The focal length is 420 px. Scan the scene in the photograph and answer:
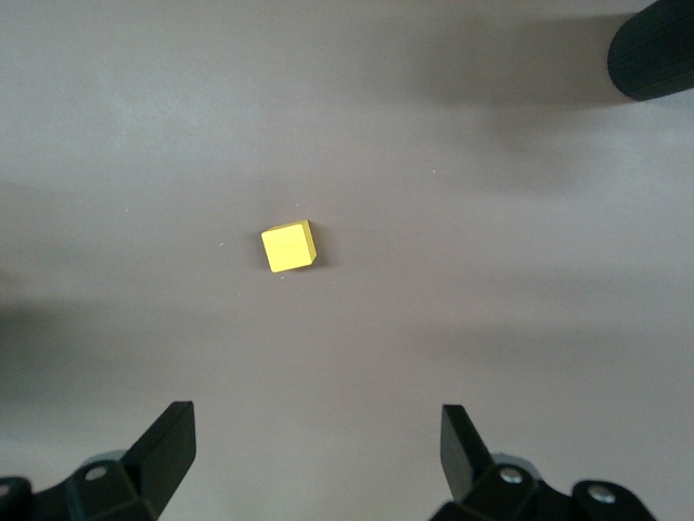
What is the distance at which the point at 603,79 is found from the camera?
0.477 meters

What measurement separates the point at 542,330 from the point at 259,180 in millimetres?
410

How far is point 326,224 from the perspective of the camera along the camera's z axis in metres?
0.530

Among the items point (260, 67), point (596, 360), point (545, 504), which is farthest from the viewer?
point (596, 360)

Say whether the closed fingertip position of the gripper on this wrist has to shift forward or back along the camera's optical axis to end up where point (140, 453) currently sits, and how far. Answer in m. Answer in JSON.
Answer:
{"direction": "back", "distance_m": 0.048}

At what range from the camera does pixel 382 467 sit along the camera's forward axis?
1.960 ft

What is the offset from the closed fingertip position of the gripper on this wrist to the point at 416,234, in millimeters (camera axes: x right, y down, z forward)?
(95, -94, 363)

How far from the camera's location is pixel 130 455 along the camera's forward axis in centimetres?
11.5

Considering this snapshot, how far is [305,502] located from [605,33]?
2.369ft

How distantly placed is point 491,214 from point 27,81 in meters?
0.595

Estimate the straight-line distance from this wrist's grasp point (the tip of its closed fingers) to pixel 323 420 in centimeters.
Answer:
45.4

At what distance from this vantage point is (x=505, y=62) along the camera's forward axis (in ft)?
1.572

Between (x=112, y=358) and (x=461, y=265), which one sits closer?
(x=461, y=265)

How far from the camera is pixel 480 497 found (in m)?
0.097

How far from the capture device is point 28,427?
24.25 inches

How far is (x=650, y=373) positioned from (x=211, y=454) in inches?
24.18

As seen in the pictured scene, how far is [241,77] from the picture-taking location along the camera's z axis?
499 mm

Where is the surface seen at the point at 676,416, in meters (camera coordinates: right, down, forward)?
(0.437, 0.206, 0.556)

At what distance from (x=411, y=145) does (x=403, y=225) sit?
9.6cm

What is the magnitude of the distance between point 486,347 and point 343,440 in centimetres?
23.8

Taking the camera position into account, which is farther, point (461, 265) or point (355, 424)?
point (355, 424)

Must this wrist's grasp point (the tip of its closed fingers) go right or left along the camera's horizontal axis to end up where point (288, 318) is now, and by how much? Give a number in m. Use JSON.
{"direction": "left", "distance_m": 0.070}

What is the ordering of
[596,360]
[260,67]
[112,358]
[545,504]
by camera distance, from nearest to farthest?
1. [545,504]
2. [260,67]
3. [596,360]
4. [112,358]

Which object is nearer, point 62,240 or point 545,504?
point 545,504

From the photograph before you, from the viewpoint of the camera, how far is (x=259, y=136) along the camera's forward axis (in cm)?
51.2

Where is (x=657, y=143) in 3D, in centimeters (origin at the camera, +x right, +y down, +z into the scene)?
(36.2, -13.9, 48.8)

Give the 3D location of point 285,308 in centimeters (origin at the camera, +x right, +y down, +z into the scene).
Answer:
(-8.5, 6.2, 55.6)
